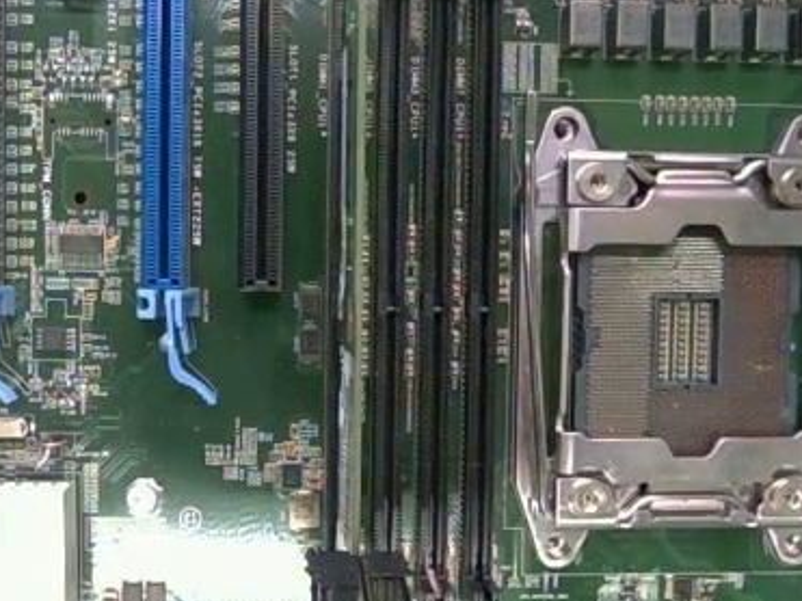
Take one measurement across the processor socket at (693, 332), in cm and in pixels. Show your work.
Actual span ≈ 8.3 cm
Edge pixels: (693, 156), (693, 526)
Span in the image = 526 - 156 = 370 px
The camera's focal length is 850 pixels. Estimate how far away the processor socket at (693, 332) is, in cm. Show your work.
Depth = focal length × actual span / span in the image = 850 × 8.3 / 370 = 19.1 cm
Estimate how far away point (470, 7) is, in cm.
18.6
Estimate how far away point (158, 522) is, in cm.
19.0
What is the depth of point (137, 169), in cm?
18.7
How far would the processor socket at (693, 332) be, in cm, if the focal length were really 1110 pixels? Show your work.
Depth = focal length × actual span / span in the image = 1110 × 8.3 / 370 = 24.9 cm
